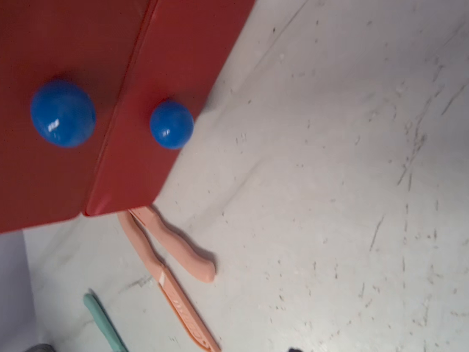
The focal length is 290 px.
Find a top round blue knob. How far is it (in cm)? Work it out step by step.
Pixel: (63, 113)
Endpoints: (41, 136), (85, 92)
Size in the image = sqrt((85 - 41)^2 + (136 - 92)^2) = 62 px
Actual size: about 3.1 cm
Depth = focal length * actual size / size in the image = 290 * 3.1 / 62 = 14.5 cm
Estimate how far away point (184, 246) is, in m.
0.255
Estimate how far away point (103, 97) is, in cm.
17.2
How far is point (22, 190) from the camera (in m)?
0.183
